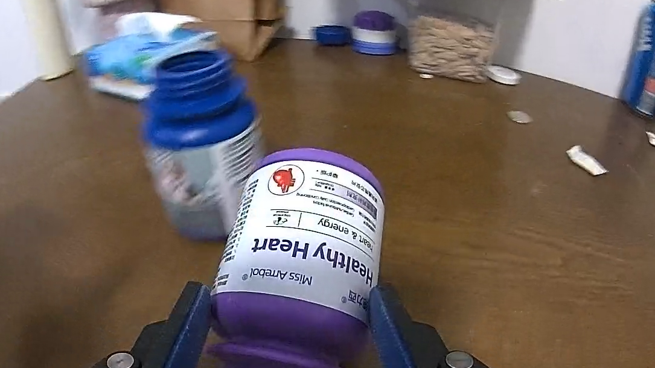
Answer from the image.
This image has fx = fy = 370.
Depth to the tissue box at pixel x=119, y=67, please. Depth: 34.9 cm.
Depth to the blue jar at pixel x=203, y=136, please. Depth: 17.1 cm.
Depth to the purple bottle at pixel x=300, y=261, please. Depth: 11.7 cm.
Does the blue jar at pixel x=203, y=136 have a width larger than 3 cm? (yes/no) Yes.
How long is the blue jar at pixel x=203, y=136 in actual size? Around 10.4 cm long.
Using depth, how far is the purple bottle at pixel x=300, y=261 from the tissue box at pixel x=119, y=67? I get 33.4 cm.
